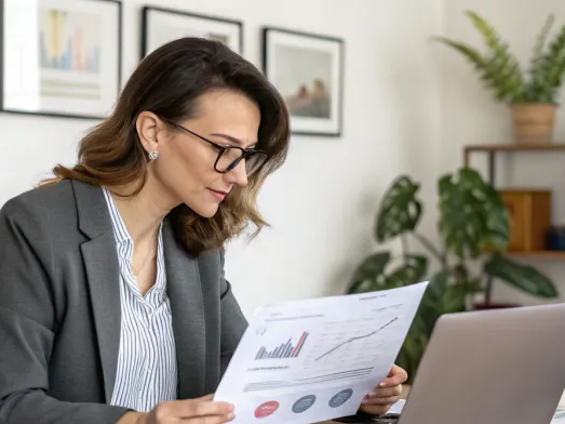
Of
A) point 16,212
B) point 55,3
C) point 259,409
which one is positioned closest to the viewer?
point 259,409

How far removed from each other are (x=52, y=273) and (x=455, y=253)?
114 inches

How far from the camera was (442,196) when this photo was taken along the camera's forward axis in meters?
4.41

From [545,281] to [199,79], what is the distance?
2804mm

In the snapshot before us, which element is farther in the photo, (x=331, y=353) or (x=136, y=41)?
(x=136, y=41)

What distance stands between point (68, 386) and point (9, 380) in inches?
7.8

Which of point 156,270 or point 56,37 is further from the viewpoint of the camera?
point 56,37

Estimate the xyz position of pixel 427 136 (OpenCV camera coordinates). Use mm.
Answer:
(672, -348, 5017)

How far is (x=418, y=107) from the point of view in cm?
495

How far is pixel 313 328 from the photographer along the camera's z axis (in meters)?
1.40

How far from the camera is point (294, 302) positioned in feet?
4.46

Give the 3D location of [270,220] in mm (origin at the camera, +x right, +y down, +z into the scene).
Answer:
(-46, 32, 4207)

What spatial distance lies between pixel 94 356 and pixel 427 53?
3.48 metres

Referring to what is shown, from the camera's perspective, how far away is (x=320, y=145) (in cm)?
440

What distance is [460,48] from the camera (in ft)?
15.1

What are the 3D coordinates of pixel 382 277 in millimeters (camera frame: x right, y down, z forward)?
(433, 282, 4651)

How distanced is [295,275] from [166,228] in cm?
233

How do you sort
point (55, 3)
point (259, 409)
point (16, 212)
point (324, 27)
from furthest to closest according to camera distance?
point (324, 27) > point (55, 3) > point (16, 212) > point (259, 409)

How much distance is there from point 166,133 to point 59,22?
1633 millimetres

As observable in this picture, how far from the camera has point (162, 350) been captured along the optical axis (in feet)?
6.36

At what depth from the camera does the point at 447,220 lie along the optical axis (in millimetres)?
4379

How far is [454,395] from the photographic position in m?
1.39
